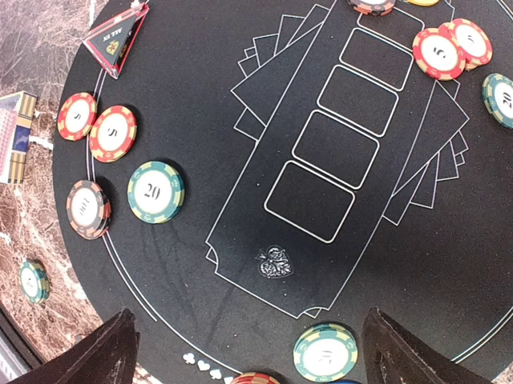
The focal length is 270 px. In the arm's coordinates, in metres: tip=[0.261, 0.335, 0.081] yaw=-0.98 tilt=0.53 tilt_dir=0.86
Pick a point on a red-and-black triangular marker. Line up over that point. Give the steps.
Red-and-black triangular marker: pixel (118, 36)
Where the gripper would land: (267, 285)
Error right in the picture: about -0.118 m
Error up in the picture: about 0.185 m
Picture right, in the arm's axes = (cos(yaw), sin(yaw)) = (cos(-0.98), sin(-0.98)) = (0.557, -0.830)
Picture up, in the arm's axes = (-sin(yaw), cos(yaw)) = (0.830, 0.557)
Move = error right * picture right + error up * picture up = -0.118 * (0.557, -0.830) + 0.185 * (0.830, 0.557) = (0.088, 0.201) m
Target = tip + move = (0.261, 0.335) + (0.088, 0.201) = (0.349, 0.536) m
Length of the move = sqrt(0.088^2 + 0.201^2) = 0.219 m
Lined up already (within 0.02 m)? 0.219 >= 0.02, so no
